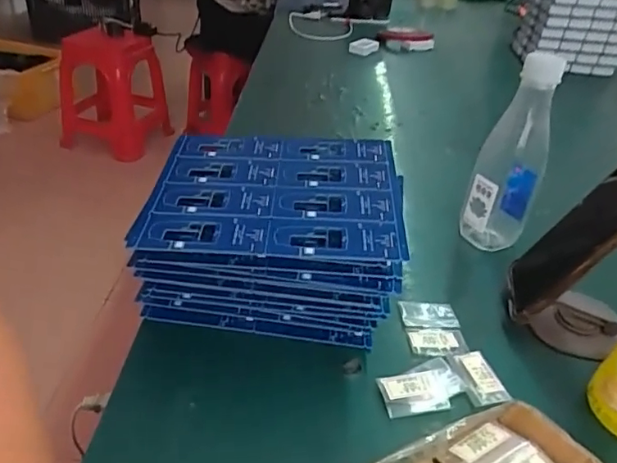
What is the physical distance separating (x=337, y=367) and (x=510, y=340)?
163 millimetres

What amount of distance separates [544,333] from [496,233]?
0.468 feet

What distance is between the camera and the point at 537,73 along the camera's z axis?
1.562 ft

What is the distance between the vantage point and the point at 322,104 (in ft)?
3.09

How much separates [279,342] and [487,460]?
17.0 cm

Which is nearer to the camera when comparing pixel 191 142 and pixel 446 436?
pixel 446 436

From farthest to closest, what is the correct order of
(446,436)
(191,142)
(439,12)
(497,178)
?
(439,12) > (497,178) > (191,142) > (446,436)

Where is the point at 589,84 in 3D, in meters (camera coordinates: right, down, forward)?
(0.558, -0.293, 1.105)

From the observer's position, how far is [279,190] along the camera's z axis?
42.7 centimetres

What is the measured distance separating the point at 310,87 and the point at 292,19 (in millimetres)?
586

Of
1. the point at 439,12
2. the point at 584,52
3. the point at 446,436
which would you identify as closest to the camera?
the point at 446,436

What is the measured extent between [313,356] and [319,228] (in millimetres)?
109

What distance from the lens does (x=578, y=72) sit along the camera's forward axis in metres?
1.07

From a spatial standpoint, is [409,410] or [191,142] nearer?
[409,410]

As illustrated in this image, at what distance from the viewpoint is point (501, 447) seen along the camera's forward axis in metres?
0.35

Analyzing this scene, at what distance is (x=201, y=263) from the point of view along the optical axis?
0.39 metres

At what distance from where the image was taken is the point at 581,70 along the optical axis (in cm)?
107.6

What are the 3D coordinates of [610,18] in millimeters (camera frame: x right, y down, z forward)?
(547, -388, 1007)

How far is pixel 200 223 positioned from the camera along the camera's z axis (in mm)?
388

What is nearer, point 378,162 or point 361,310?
point 361,310

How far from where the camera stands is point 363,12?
4.907ft

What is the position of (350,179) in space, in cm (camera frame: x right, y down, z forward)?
(3.3, -4.2, 43.5)

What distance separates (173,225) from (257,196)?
0.07 metres
